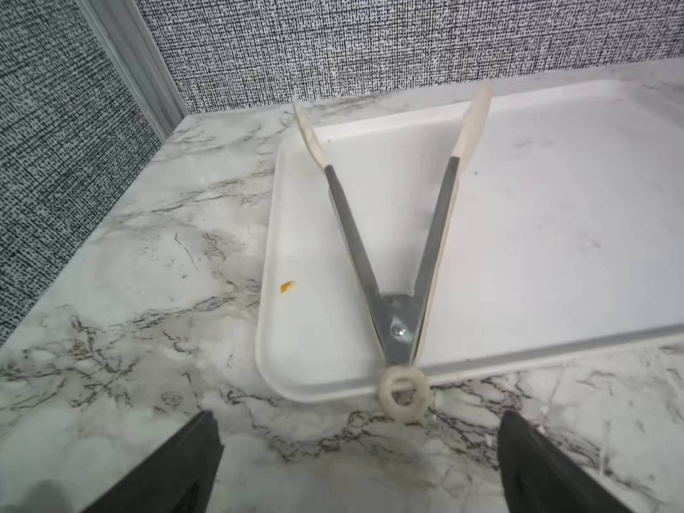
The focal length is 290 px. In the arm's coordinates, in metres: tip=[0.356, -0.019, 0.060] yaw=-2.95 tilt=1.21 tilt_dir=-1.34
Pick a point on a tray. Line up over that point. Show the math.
Tray: at (600, 244)
Going straight down, the gripper lands at: (362, 457)
Offset right in the image ≈ 0.161 m
Offset up in the image ≈ 0.109 m
Image right, in the arm's axes = (cos(yaw), sin(yaw)) = (cos(-2.95), sin(-2.95)) = (-0.982, -0.190)
Image up, in the arm's axes = (-sin(yaw), cos(yaw)) = (0.190, -0.982)
Move = offset right · image right + offset up · image up = 0.161 · (-0.982, -0.190) + 0.109 · (0.190, -0.982) = (-0.137, -0.138) m
Goal = tip + move = (0.356, -0.019) + (-0.137, -0.138) = (0.219, -0.157) m
Length of the move = √((-0.137)² + (-0.138)²) = 0.194 m
Already lined up (within 0.02 m)? 0.194 ≥ 0.02, so no
